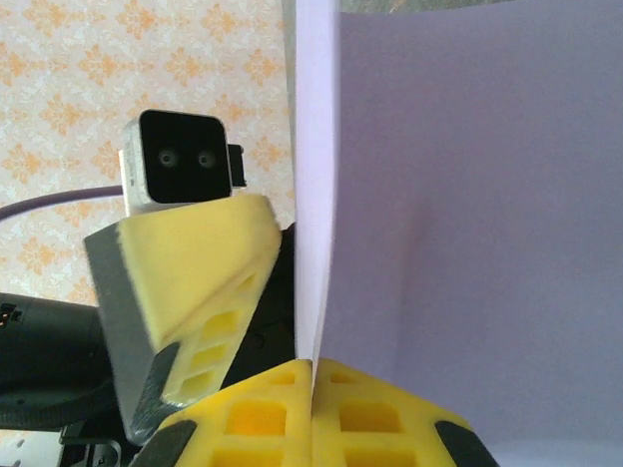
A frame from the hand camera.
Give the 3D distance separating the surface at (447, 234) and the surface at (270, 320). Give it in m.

Approximately 0.081 m.

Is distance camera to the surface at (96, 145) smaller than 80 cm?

yes

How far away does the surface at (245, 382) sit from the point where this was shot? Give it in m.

0.078 m, roughly.

